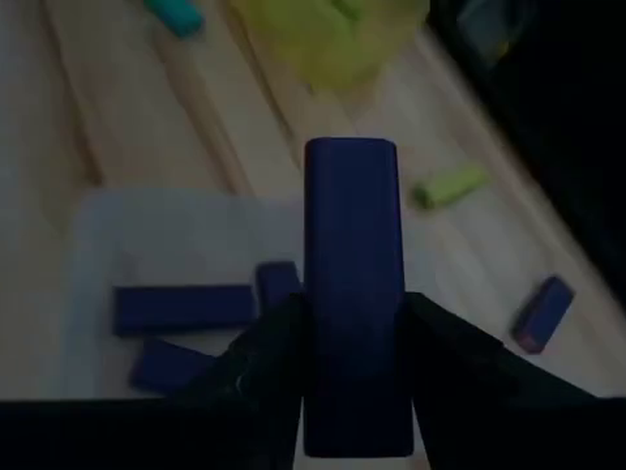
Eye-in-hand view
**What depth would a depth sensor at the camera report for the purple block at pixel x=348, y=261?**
10.1 cm

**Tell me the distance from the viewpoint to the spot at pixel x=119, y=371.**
22.0 cm

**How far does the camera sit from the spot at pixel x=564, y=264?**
38.5 cm

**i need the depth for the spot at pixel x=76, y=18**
31.4 cm

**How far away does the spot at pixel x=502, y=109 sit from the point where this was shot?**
44.6 cm

